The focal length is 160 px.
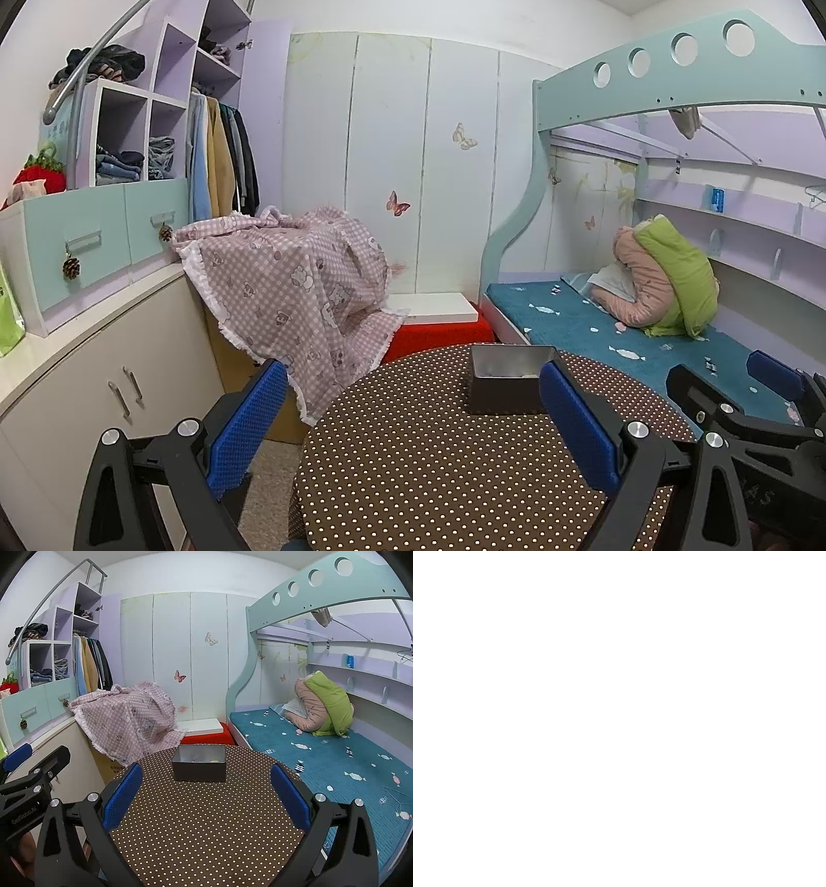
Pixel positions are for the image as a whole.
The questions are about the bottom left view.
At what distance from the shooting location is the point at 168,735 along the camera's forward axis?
143.5 cm

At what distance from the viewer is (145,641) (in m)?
1.425

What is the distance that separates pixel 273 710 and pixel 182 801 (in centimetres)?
169.2

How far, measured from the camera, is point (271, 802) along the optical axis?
1.036 ft

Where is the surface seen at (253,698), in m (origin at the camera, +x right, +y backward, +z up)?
(0.542, -1.782, 0.247)

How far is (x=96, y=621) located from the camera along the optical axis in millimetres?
1152

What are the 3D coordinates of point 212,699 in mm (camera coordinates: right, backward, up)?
(66, -1736, 219)

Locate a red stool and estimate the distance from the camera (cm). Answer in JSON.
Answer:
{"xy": [206, 736], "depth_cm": 147.8}

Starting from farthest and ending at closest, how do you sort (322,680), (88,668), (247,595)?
(247,595) > (322,680) > (88,668)

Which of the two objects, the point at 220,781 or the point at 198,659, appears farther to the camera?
the point at 198,659

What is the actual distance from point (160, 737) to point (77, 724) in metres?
0.728

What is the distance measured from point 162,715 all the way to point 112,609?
1.298 metres

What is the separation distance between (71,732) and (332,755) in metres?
1.792

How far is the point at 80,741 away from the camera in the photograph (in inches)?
33.85

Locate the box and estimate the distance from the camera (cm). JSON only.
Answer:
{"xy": [199, 767], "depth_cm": 39.4}

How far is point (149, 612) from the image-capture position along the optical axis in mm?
1320

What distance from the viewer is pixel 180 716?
1.751m

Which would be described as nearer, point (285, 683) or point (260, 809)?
point (260, 809)

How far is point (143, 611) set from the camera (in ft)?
4.273
